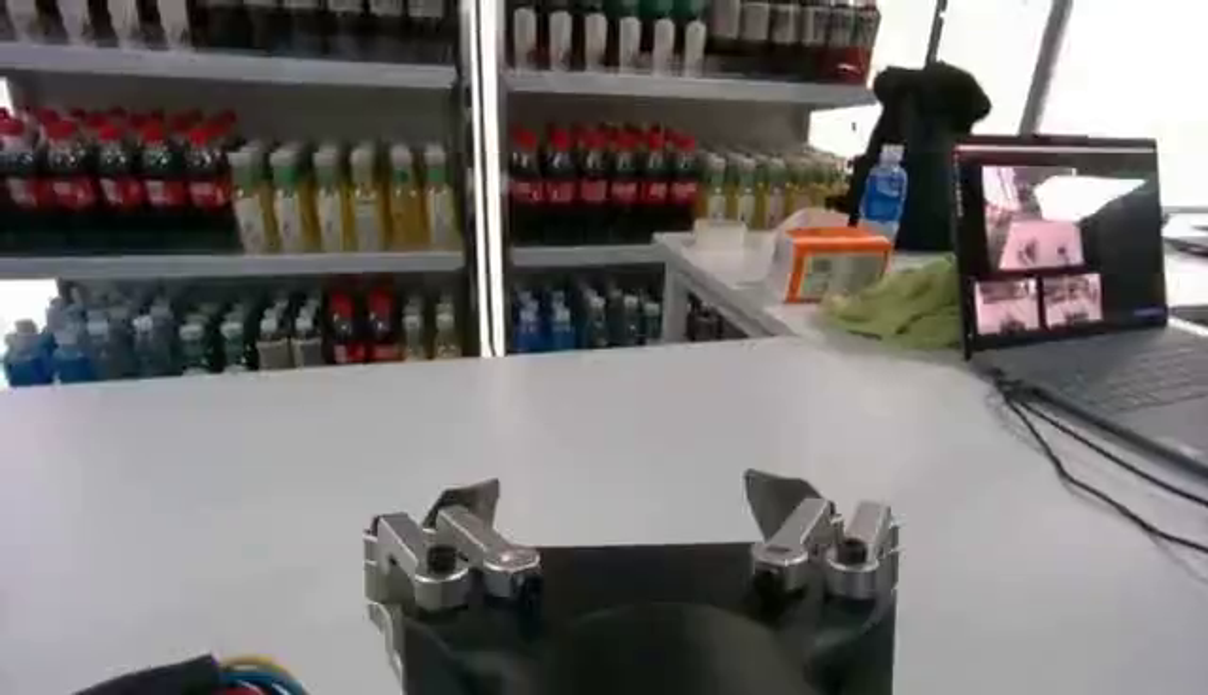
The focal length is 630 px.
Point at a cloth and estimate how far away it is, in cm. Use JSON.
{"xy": [903, 310], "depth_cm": 74.1}
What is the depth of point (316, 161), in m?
1.23
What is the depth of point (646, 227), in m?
1.44
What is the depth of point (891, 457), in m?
0.50
